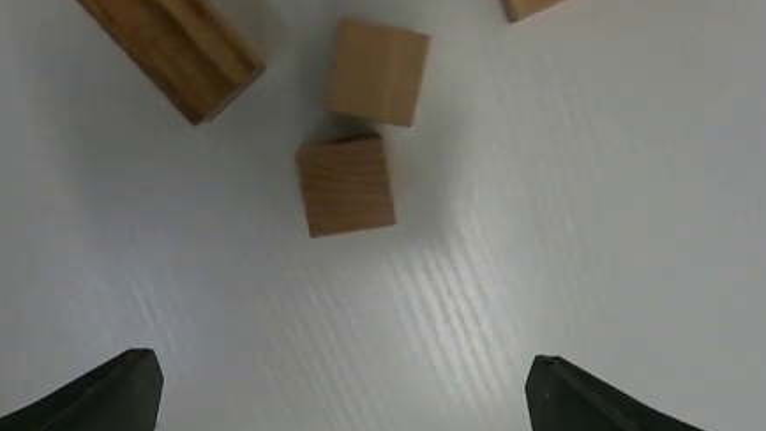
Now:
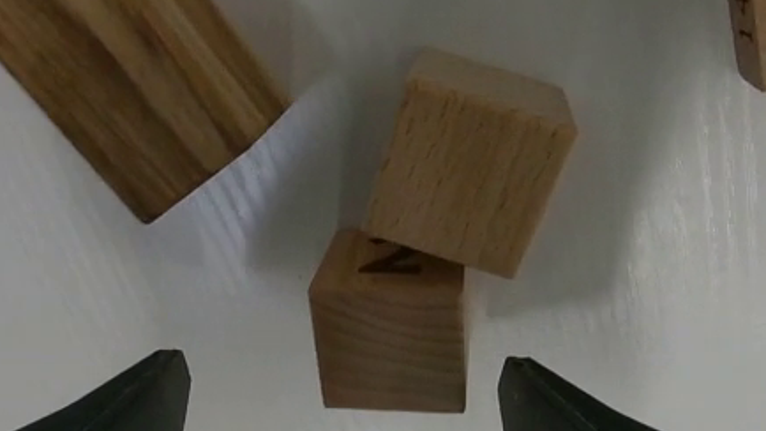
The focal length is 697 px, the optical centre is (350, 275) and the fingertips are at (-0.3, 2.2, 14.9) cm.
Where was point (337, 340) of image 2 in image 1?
[315, 184]
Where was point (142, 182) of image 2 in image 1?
[193, 98]
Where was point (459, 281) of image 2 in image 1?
[381, 144]
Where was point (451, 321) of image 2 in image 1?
[381, 163]
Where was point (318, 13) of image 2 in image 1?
[277, 4]
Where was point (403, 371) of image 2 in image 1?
[357, 199]
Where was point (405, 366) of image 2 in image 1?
[358, 195]
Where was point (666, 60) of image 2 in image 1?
[469, 18]
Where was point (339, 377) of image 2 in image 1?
[318, 210]
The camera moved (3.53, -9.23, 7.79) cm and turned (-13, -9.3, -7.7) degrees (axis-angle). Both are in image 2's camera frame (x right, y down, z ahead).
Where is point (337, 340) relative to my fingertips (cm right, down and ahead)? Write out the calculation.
In image 1: (315, 184)
Lens distortion: small
Without the rotation = (315, 184) rotated by (13, 9.3, 7.7) degrees = (454, 18)
Shift in y = 18 - 340 = -322 px
Pixels from centre = 18 - 275 = -257 px
Depth = (focal length × move down - pixels from centre × move ahead) / shift = (697 × (-9.23) - (-257) × 7.79) / (-322) = (-6433.31 - (-2002.03)) / (-322) = -4431.28 / (-322) = 13.8 cm
Right of the camera = (x - centre x) × depth / focal length = (337 - 350) × 13.8 / 697 = -0.3 cm
Down from the camera = (y - centre y) × depth / focal length = (340 - 275) × 13.8 / 697 = 1.3 cm
Offset = (right, down, depth) - fingertips = (-0.3, 1.3, 13.8) - (-0.3, 2.2, 14.9) = (0.0, -0.9, -1.1) cm
Between the fingers? maybe
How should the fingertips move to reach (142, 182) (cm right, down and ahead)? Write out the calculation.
In image 1: (193, 98)
Lens distortion: small
Without the rotation = (193, 98) rotated by (13, 9.3, 7.7) degrees = (338, -92)
Shift in y = -92 - 182 = -274 px
Pixels from centre = -92 - 275 = -367 px
Depth = (focal length × move down - pixels from centre × move ahead) / shift = (697 × (-9.23) - (-367) × 7.79) / (-274) = (-6433.31 - (-2858.93)) / (-274) = -3574.38 / (-274) = 13.0 cm
Right of the camera = (x - centre x) × depth / focal length = (142 - 350) × 13.0 / 697 = -3.9 cm
Down from the camera = (y - centre y) × depth / focal length = (182 - 275) × 13.0 / 697 = -1.7 cm
Offset = (right, down, depth) - fingertips = (-3.9, -1.7, 13.0) - (-0.3, 2.2, 14.9) = (-3.6, -3.9, -1.9) cm
Between the fingers? no
